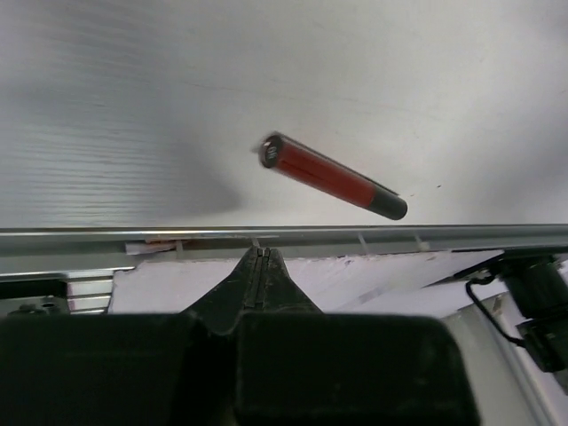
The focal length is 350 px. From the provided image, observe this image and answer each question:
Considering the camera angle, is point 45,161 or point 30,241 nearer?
point 45,161

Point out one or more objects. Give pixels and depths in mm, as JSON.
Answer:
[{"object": "loose stick", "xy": [333, 175], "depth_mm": 148}, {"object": "metal rail", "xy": [461, 233], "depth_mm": 307}]

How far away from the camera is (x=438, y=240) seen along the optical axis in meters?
0.311

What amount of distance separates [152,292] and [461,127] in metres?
0.205

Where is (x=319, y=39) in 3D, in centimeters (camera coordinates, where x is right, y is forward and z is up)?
(1.2, 9.8, 5.0)

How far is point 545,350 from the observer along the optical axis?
389 millimetres

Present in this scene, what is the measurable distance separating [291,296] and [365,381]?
6.1 centimetres

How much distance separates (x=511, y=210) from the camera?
0.890 feet

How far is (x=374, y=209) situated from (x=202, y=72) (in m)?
0.116

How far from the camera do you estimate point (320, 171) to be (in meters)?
0.143

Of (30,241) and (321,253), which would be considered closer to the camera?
(30,241)

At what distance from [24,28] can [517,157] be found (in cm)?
22.3

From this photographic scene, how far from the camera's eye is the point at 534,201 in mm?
267

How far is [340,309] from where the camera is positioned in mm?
457

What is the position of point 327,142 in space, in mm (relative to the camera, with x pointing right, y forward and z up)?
(20, 141, 30)

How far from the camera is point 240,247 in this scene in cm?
21.9

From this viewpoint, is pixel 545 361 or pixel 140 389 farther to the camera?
pixel 545 361

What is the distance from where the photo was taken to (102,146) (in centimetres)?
11.5
